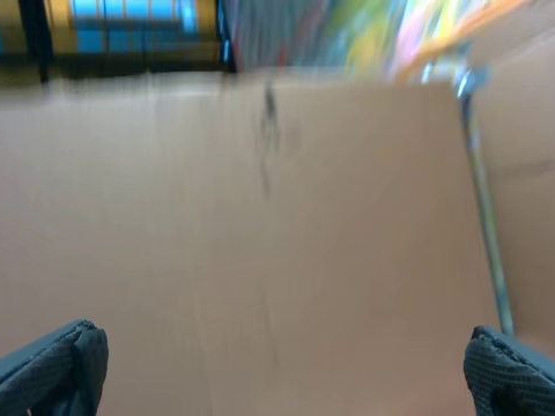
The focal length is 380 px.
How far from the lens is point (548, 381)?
0.216 ft

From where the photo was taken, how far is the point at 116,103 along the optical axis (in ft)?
2.288

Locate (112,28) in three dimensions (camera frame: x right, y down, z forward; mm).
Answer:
(-638, -696, 1454)

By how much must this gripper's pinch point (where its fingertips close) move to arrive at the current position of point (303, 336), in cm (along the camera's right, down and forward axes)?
(5.5, 23.9, 69.7)

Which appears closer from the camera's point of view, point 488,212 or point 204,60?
point 488,212

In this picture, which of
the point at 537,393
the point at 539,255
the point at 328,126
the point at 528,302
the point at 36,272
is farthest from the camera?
the point at 528,302

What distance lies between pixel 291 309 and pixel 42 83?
124.1cm

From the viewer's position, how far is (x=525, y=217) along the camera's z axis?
3.041 ft

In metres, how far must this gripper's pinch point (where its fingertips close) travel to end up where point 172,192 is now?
0.660

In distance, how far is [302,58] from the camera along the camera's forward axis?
4.670 ft

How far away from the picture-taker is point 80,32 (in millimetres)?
1411

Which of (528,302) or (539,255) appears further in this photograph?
(528,302)

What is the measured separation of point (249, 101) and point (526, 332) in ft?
3.149

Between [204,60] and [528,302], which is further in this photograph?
[204,60]

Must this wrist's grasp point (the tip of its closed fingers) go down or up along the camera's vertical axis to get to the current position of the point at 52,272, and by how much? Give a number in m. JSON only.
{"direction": "down", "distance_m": 0.074}

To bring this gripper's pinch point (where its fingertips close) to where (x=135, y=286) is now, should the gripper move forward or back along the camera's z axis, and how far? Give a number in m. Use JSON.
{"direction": "forward", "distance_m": 0.582}

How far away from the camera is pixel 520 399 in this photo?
2.91 inches

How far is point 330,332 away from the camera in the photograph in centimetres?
81.8

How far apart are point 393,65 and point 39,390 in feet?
3.810

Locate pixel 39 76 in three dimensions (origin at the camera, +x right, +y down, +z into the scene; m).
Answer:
(-0.858, -0.474, 1.356)

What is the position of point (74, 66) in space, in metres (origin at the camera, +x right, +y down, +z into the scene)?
(-0.756, -0.528, 1.401)

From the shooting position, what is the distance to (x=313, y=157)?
84.1cm

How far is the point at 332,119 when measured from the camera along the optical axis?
864mm

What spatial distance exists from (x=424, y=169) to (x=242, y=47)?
1088mm

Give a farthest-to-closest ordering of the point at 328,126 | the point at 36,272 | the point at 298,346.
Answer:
the point at 328,126
the point at 298,346
the point at 36,272

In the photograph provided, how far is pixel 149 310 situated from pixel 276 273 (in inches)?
10.12

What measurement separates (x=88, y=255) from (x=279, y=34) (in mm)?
1215
